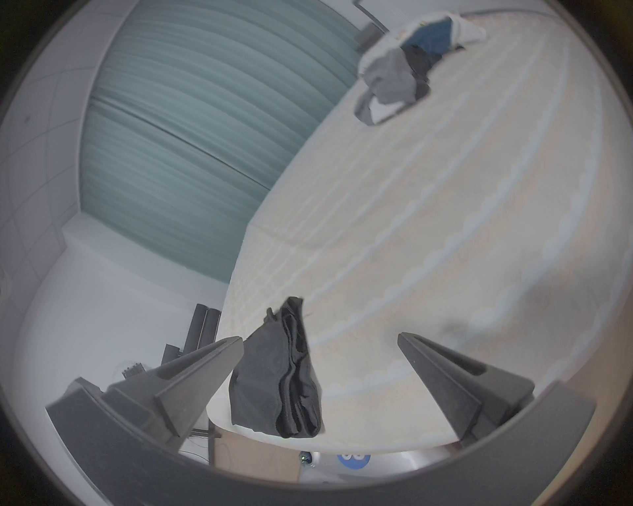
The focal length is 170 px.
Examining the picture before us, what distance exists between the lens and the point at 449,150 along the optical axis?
17.8 cm

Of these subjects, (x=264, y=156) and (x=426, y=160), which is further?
(x=264, y=156)

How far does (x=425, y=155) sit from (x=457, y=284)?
0.199 metres

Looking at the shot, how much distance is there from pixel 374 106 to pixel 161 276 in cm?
269.3

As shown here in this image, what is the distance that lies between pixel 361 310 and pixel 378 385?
8.9 centimetres

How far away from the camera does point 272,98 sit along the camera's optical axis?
3.535 feet

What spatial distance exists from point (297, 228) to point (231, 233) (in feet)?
5.487

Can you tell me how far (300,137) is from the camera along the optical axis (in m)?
1.329

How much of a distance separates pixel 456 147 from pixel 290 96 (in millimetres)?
1521

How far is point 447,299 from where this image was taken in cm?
13.0

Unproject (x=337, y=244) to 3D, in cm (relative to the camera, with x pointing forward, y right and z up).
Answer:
(29.8, 3.7, 1.5)

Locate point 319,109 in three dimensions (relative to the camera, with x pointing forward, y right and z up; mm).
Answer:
(1188, 31, 1223)

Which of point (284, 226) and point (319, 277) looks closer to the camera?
point (319, 277)

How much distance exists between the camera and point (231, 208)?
1.670 metres

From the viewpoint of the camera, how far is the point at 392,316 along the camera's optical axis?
167 mm

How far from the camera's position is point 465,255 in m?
0.130

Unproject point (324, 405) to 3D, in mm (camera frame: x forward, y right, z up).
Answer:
(170, 10, -189)

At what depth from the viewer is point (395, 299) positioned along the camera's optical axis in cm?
17.3

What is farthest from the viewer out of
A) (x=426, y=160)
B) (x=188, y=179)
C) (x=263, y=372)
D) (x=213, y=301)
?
(x=213, y=301)

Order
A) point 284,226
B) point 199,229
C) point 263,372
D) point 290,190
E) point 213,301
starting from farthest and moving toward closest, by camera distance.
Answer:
point 213,301 > point 199,229 > point 290,190 > point 284,226 > point 263,372

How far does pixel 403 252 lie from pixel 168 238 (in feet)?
8.185

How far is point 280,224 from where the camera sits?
0.631 m

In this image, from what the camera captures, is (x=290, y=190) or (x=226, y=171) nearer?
(x=290, y=190)
